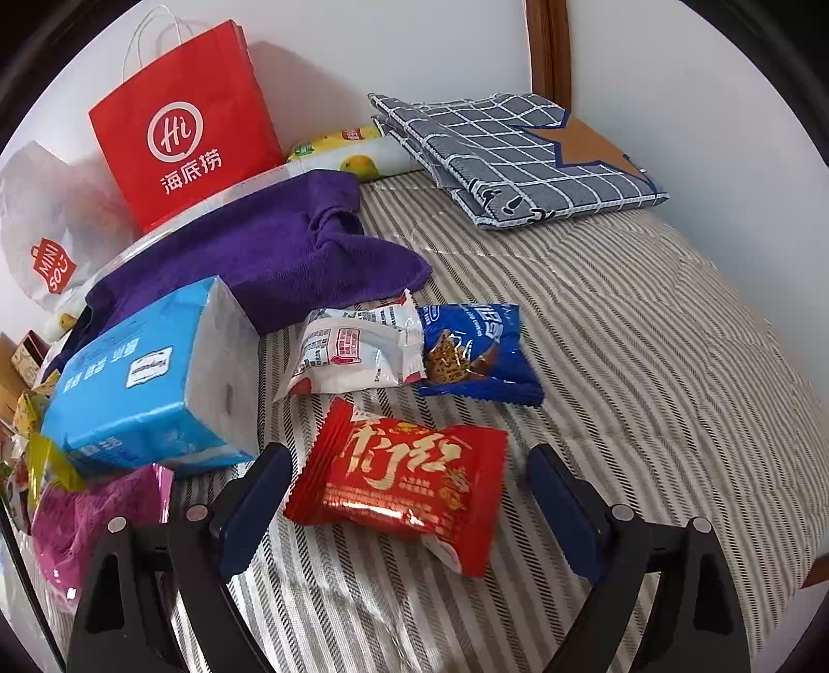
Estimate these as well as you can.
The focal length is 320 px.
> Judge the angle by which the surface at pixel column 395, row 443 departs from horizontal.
8°
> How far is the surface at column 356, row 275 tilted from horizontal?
70°
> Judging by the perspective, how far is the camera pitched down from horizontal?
46°
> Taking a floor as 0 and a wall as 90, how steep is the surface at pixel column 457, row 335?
6°
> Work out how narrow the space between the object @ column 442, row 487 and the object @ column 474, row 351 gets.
16 millimeters
